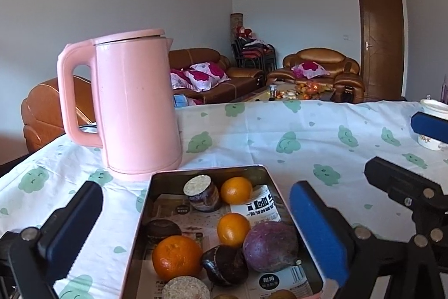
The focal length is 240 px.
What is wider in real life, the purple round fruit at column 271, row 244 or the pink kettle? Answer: pink kettle
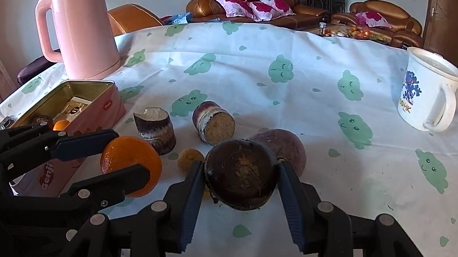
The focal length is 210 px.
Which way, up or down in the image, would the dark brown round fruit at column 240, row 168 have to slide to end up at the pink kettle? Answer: up
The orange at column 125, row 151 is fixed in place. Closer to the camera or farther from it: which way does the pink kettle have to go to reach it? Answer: closer
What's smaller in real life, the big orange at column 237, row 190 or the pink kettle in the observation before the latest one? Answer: big orange
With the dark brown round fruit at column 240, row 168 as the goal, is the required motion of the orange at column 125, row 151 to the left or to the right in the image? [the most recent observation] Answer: right
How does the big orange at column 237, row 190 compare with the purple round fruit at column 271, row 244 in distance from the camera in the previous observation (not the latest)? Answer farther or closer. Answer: farther
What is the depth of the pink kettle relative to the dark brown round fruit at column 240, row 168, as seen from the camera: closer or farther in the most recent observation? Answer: farther
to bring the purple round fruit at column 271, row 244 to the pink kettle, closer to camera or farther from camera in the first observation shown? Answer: farther
